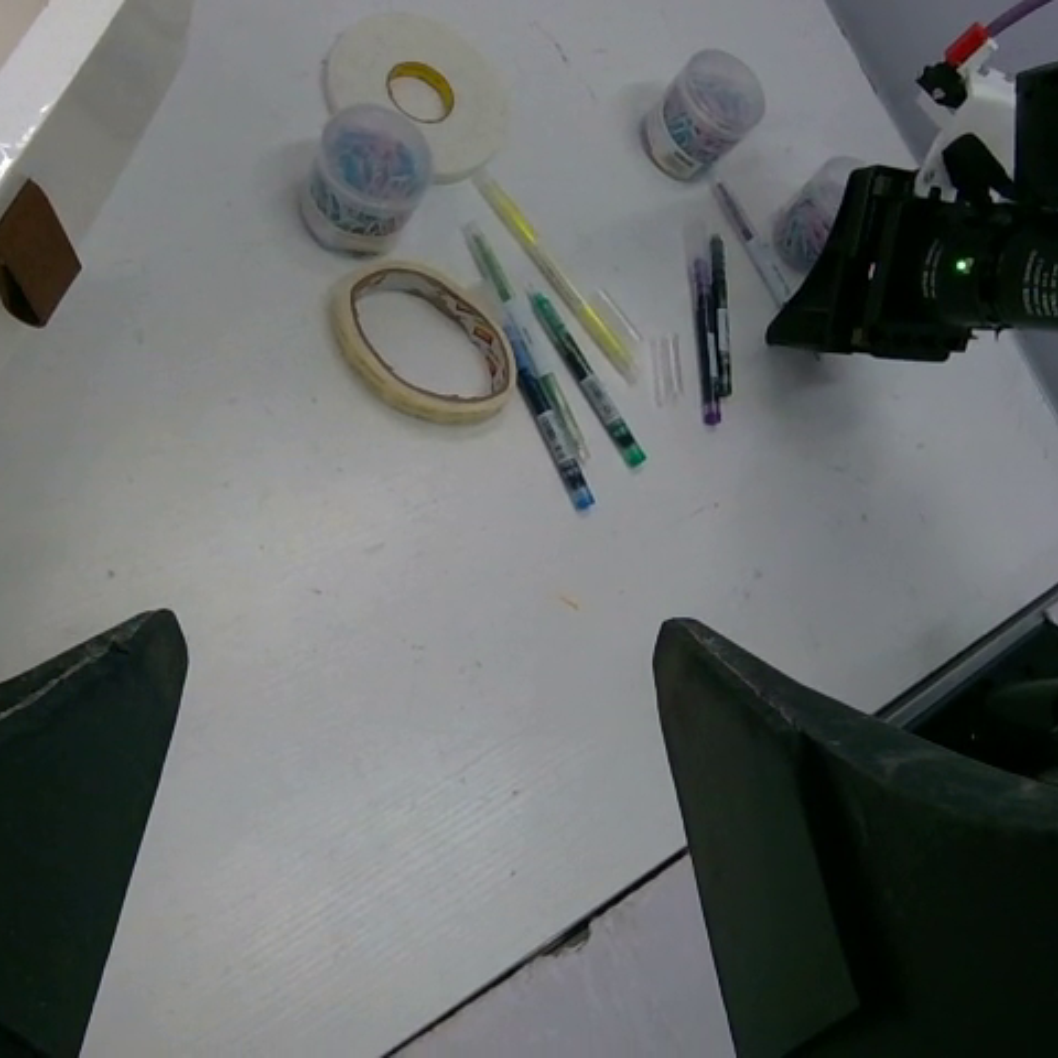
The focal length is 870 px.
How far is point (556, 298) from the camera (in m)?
0.516
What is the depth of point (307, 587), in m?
0.420
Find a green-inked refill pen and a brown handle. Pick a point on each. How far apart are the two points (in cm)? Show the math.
Green-inked refill pen: pixel (547, 318), depth ≈ 50.5 cm
Brown handle: pixel (29, 243), depth ≈ 20.9 cm
Gap across the image ≈ 17.0 cm
Depth gap = 50.5 − 20.9 = 29.6 cm
Total distance = √(gap across the image² + depth gap²) = √(17.0² + 29.6²) = 34.1 cm
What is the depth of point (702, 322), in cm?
54.4
